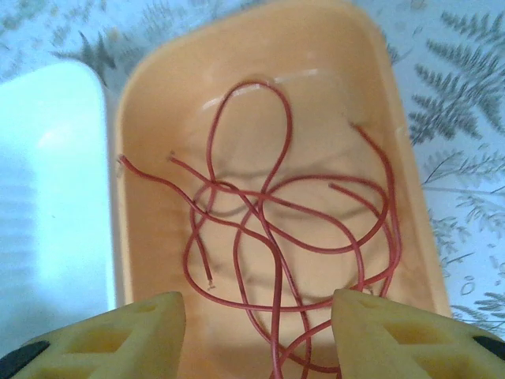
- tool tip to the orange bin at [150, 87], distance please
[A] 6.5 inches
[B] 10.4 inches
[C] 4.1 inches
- A
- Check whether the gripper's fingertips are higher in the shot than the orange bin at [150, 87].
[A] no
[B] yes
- A
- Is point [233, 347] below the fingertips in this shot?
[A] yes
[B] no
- A
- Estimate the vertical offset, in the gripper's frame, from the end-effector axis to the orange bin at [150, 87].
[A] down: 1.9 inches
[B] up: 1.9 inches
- B
